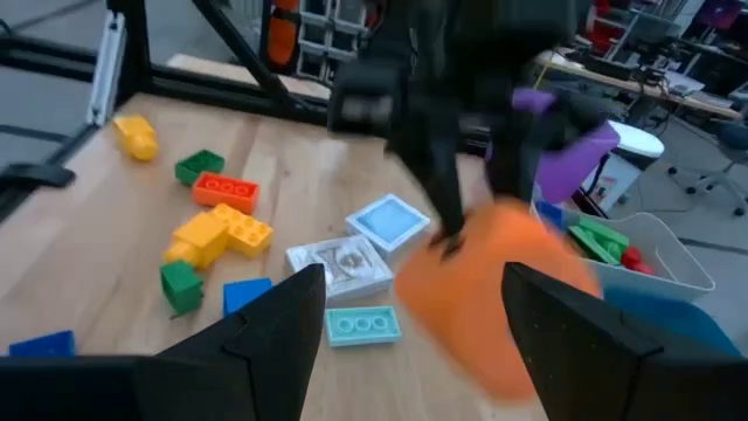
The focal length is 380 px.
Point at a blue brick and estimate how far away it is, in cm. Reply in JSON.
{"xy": [242, 291], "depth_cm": 30.5}
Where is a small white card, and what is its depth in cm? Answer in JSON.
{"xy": [388, 221], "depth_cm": 44.4}
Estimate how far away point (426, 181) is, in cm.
23.3
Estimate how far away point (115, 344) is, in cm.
27.8
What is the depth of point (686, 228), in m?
2.699
